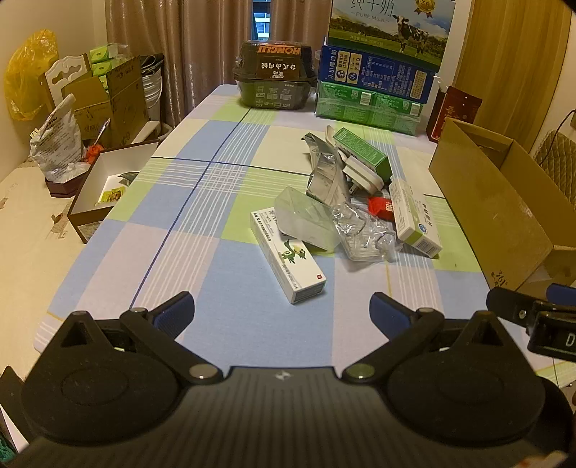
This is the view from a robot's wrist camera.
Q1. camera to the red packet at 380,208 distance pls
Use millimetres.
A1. about 378 millimetres

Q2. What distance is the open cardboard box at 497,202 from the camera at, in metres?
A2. about 0.295 metres

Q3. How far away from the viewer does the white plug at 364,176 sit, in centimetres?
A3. about 38.6 centimetres

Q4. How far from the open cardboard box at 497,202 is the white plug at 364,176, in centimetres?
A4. about 21.1 centimetres

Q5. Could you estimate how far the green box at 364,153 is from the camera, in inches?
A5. about 16.4 inches

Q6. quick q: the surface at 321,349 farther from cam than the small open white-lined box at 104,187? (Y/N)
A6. N

